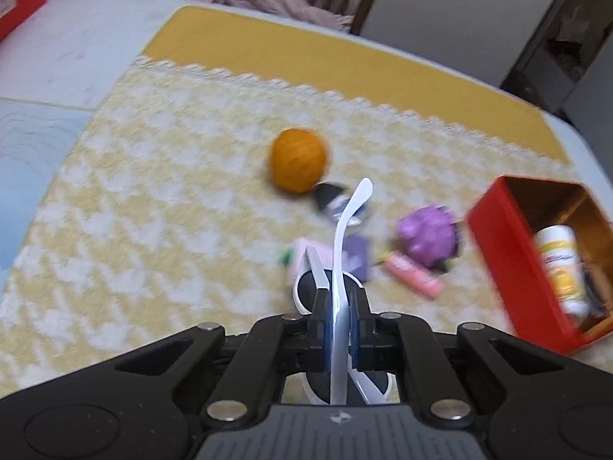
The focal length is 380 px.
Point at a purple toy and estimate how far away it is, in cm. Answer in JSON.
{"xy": [429, 236], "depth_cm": 30.5}
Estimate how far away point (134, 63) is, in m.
0.385
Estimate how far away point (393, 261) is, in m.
0.308
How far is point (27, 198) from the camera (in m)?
0.243
